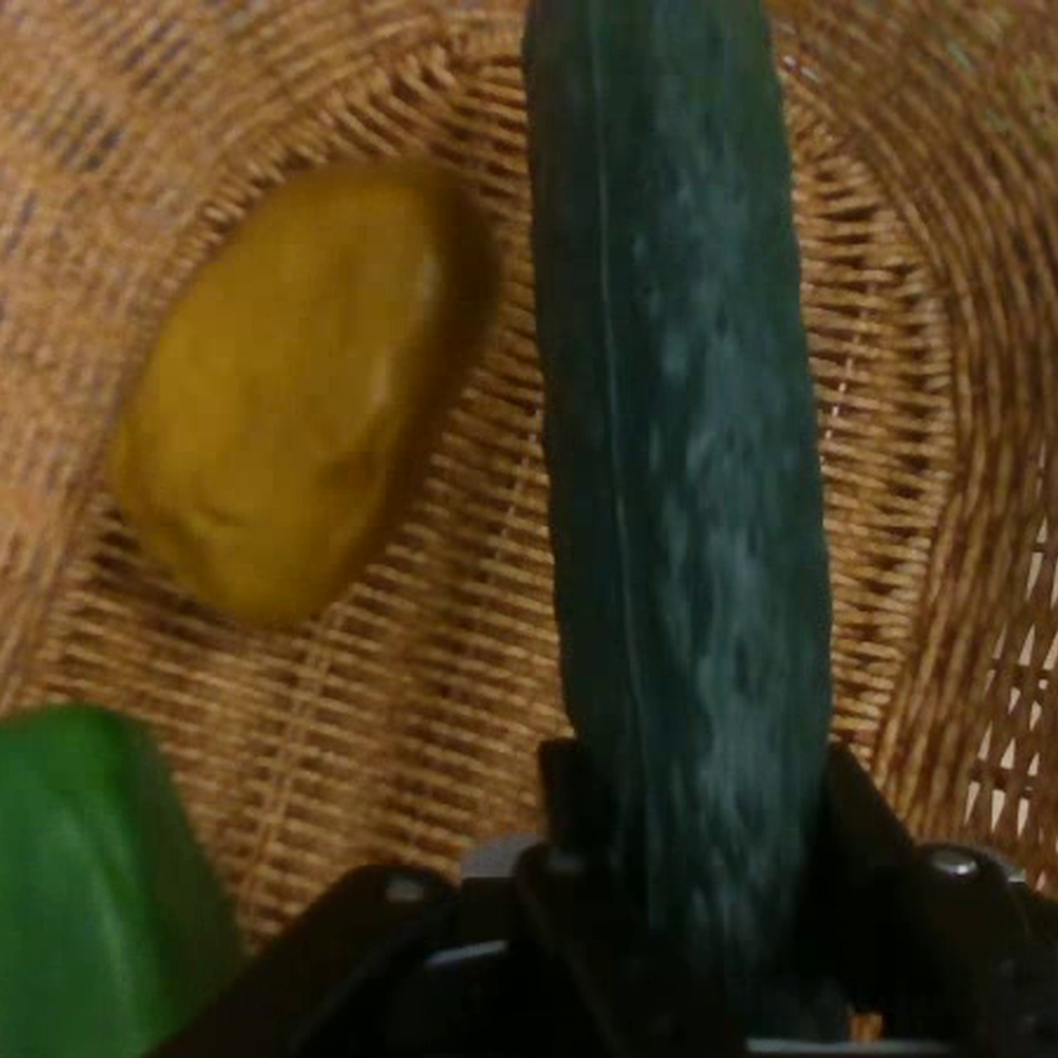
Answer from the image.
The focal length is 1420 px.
Question: Say the yellow vegetable located at x=316, y=351 is blown rightward. Does it drift toward the edge or the middle of the image?
A. the edge B. the middle
Answer: B

Question: If this photo were flipped horizontally, left to right, would the green pepper located at x=24, y=922 be on the left or right side of the yellow vegetable located at x=316, y=351?
A. left B. right
Answer: B

Question: Suppose a toy car drives from the green pepper located at x=24, y=922 straight to the photo's left side. Does it have to cross the middle of the photo?
A. no B. yes
Answer: A

